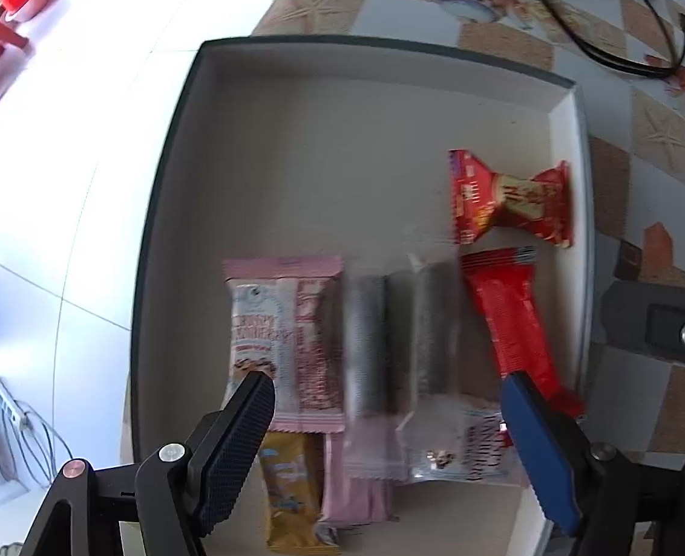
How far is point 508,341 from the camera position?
141mm

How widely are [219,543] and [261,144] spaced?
0.729ft

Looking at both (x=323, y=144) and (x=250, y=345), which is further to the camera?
(x=323, y=144)

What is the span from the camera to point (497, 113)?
0.178 metres

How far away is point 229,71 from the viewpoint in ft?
0.587

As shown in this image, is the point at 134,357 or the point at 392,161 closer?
the point at 134,357

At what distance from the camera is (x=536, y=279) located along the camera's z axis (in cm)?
16.6

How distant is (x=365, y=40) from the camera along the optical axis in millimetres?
156

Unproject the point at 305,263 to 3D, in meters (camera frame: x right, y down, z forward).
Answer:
(-0.017, -0.006, 0.170)

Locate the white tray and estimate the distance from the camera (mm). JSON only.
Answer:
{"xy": [371, 122], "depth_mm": 181}

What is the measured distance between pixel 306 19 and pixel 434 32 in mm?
80

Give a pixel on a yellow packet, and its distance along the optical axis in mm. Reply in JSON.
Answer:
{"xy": [295, 497], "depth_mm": 150}

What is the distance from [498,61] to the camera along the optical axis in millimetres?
151

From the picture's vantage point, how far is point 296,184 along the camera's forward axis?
7.11 inches

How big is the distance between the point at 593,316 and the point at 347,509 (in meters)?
0.161

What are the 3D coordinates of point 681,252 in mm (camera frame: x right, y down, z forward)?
(216, -17, 165)

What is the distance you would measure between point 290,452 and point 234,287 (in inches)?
3.03

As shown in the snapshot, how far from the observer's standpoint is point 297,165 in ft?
0.595
